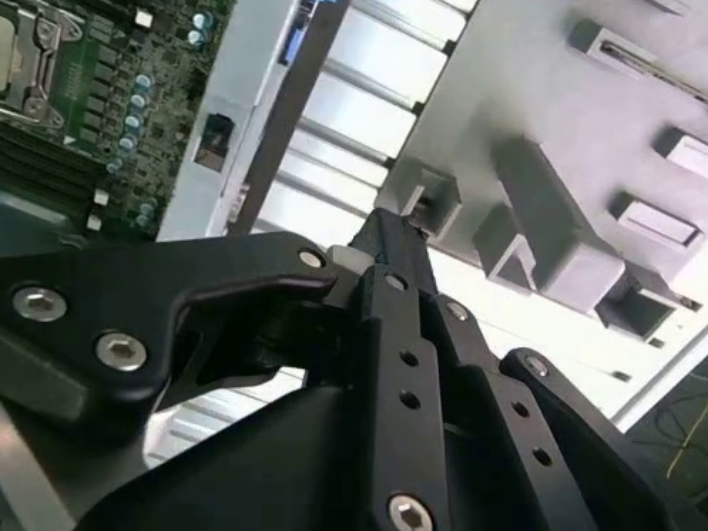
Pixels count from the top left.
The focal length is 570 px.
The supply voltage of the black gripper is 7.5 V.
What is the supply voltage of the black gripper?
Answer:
7.5 V
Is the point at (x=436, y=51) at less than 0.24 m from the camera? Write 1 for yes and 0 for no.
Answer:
0
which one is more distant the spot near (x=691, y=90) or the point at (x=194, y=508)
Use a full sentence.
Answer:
Of the spot near (x=691, y=90) and the point at (x=194, y=508), the one with the larger depth is the spot near (x=691, y=90).
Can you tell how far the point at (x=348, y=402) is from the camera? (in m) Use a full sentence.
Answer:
From the lens, the point at (x=348, y=402) is about 0.087 m away.
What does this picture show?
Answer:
Black jointed gripper fingers reach over a bright ribbed surface, with a green computer circuit board in a metal case on the left and a grey panel with raised block-like shapes on the right.
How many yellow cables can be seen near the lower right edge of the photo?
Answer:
One
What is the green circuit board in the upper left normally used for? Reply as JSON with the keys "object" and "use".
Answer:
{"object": "motherboard", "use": "connecting a computer's processor, memory and other components"}
